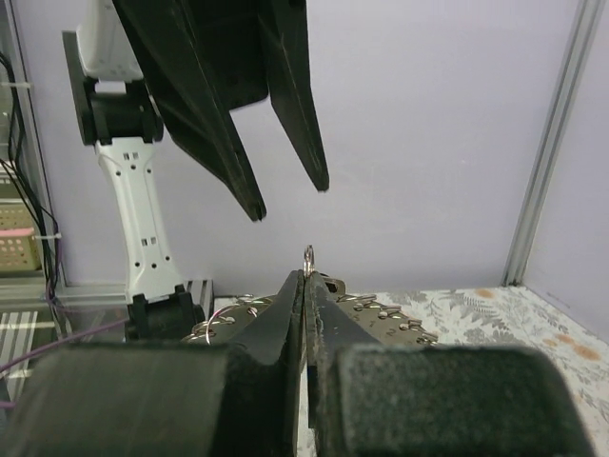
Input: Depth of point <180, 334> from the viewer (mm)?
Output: 439 millimetres
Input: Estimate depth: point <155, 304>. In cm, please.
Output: 43.2 centimetres
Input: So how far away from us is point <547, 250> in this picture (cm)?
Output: 83.2 centimetres
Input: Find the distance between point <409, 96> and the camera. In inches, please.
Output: 28.6 inches
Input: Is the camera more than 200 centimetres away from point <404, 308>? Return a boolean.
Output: False
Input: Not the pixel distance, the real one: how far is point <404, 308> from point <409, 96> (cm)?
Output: 41.8 centimetres
